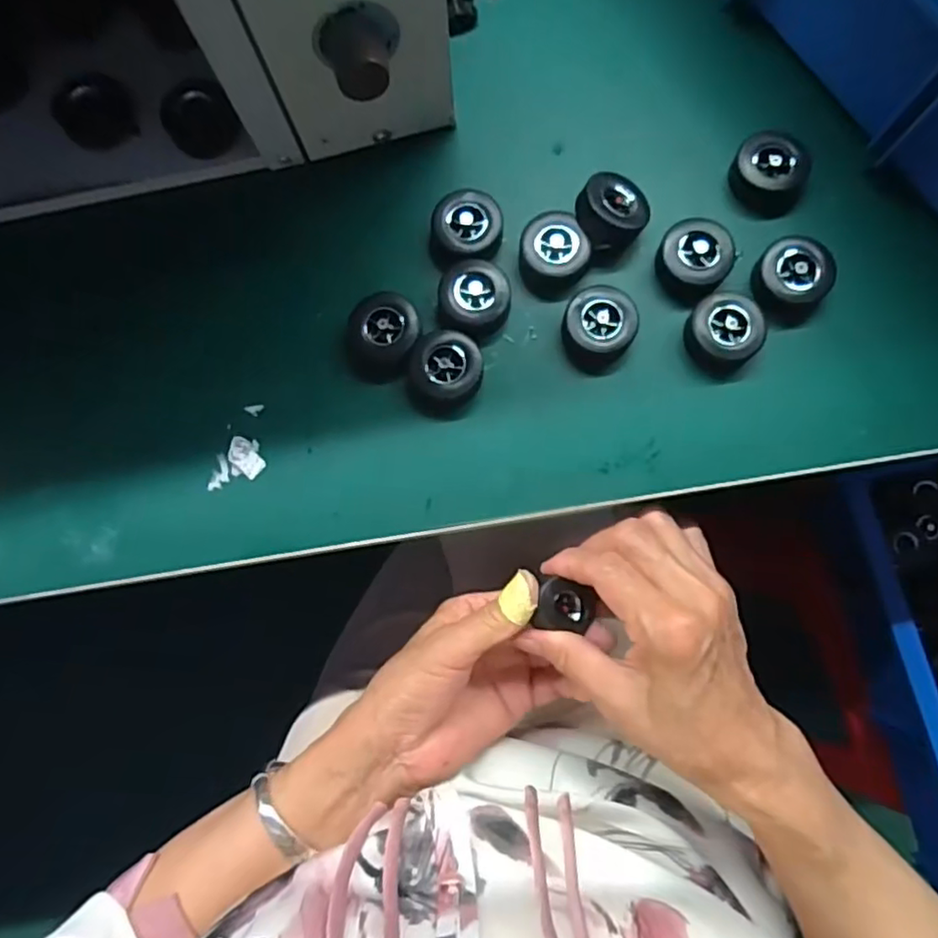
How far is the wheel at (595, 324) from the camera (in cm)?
33.5
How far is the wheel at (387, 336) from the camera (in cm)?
33.7
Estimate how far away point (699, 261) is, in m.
0.329
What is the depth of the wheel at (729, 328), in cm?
33.0
